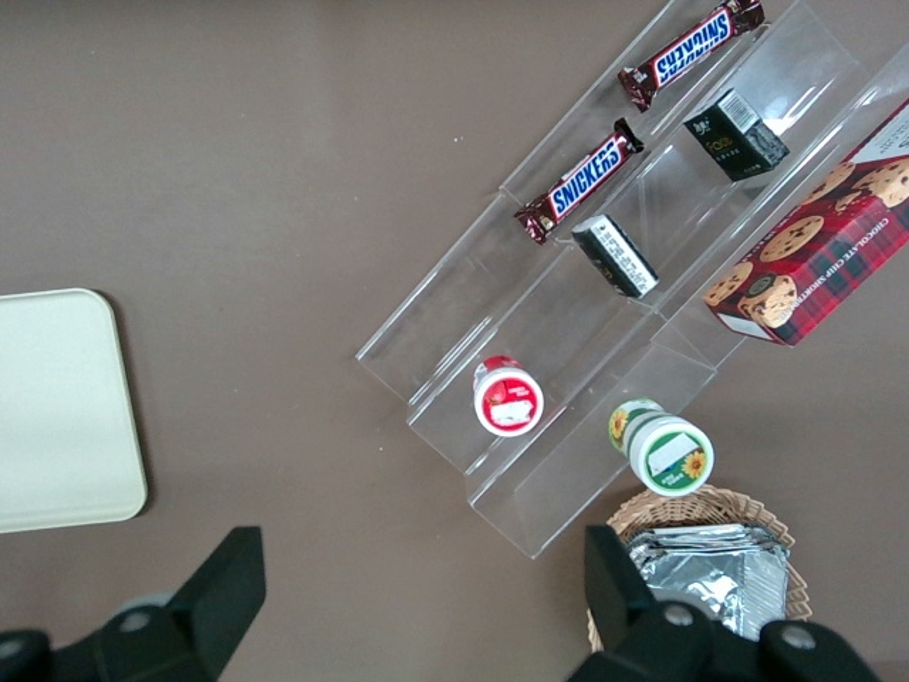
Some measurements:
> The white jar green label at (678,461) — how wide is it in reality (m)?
0.040 meters
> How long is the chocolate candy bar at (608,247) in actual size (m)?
0.070 meters
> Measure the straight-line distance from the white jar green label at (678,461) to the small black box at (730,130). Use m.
0.254 meters
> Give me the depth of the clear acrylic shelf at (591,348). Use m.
0.609 meters
